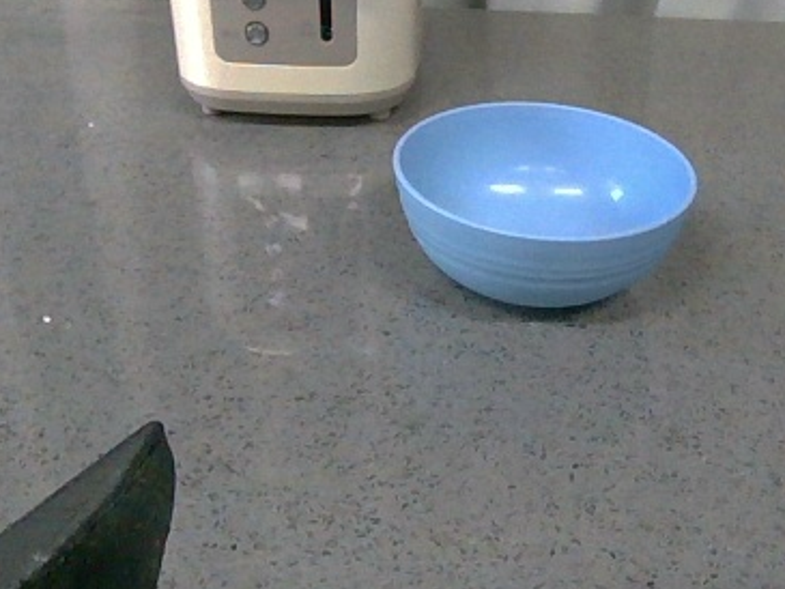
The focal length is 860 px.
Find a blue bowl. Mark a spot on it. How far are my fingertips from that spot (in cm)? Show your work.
Where the fingertips would meet: pixel (517, 455), depth: about 10.2 cm
Blue bowl: pixel (545, 207), depth: about 44.7 cm
Ahead = object depth - fingertip depth = 44.7 - 10.2 = 34.5 cm
Right of the fingertips: about 4.4 cm
Down from the fingertips: about -5.6 cm
Distance = sqrt(ahead^2 + right^2 + down^2) = sqrt(34.5^2 + 4.4^2 + (-5.6)^2) = 35.2 cm
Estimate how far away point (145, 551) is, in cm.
9.1
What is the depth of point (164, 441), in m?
0.098
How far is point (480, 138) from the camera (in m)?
0.438
